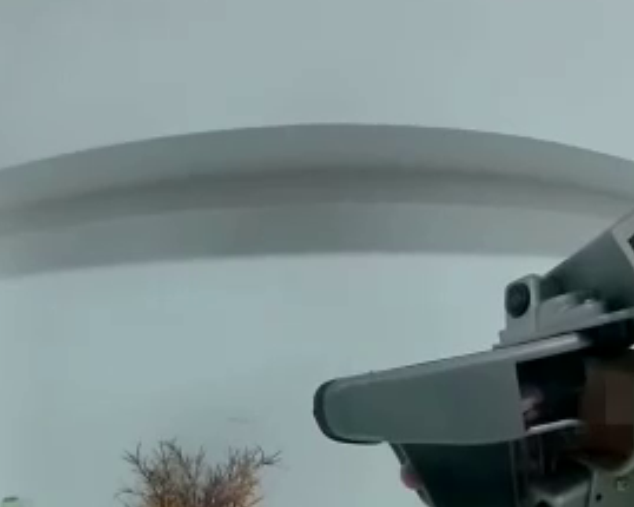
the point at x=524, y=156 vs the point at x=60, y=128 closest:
point at x=60, y=128
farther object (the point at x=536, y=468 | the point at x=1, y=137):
point at x=1, y=137
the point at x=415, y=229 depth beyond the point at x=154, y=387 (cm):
13.1
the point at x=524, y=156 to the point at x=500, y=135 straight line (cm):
10.4
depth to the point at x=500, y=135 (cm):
55.8
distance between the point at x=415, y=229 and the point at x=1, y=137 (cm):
74.2
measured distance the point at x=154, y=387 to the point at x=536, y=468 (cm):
57.2
